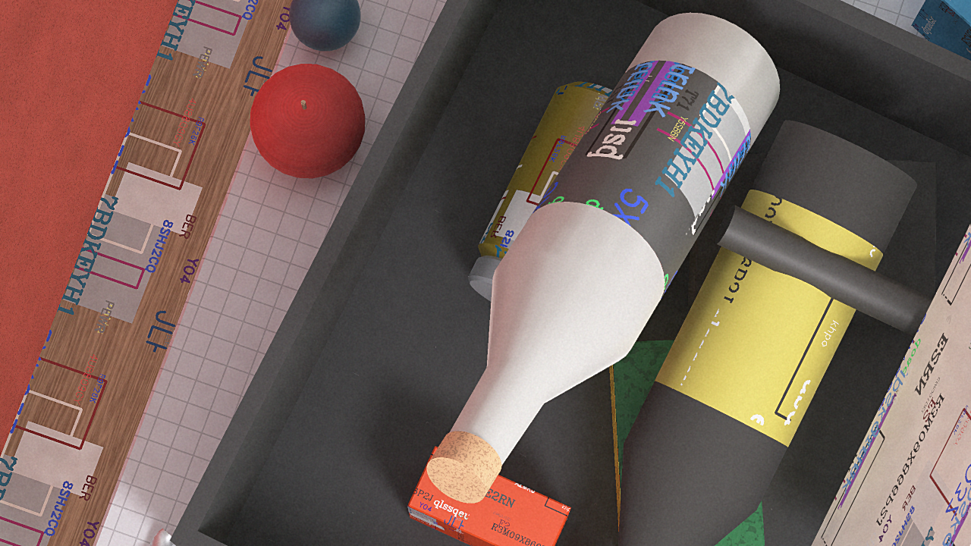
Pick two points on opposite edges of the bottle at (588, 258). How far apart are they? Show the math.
Physical span ≈ 7.5 cm
Edge pixels: (528, 219), (657, 303)
Span in the image = √((657 - 528)² + (303 - 219)²) = 154 px
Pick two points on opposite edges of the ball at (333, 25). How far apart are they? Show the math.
Physical span ≈ 3.7 cm
Edge pixels: (291, 25), (359, 25)
Span in the image = 359 - 291 = 68 px
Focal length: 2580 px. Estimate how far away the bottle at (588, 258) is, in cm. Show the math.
Depth = focal length · physical span / span in the image = 2580 · 7.5 / 154 = 125.6 cm
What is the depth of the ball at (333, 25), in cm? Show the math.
Depth = focal length · physical span / span in the image = 2580 · 3.7 / 68 = 140.4 cm
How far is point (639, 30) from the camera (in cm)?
144.9
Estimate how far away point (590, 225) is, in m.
1.23
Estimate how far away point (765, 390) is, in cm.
128.9
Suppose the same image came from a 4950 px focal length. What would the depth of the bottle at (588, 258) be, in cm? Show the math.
Depth = focal length · physical span / span in the image = 4950 · 7.5 / 154 = 241.1 cm
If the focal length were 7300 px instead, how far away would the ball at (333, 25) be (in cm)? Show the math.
Depth = focal length · physical span / span in the image = 7300 · 3.7 / 68 = 397.2 cm
